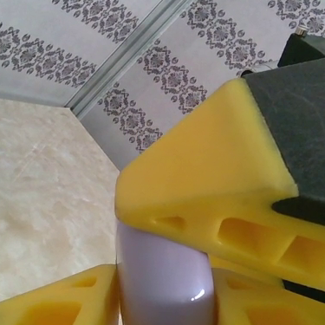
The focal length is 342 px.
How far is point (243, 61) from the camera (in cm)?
69.0
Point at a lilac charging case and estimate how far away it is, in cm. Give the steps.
Location: (164, 282)
Edges: (120, 292), (213, 292)
Size in pixels = 213 - 120 = 93 px
Real size ~ 2.0 cm
Depth = focal length * real size / size in pixels = 342 * 2.0 / 93 = 7.4 cm
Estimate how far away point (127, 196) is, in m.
0.07
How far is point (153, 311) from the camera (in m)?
0.07
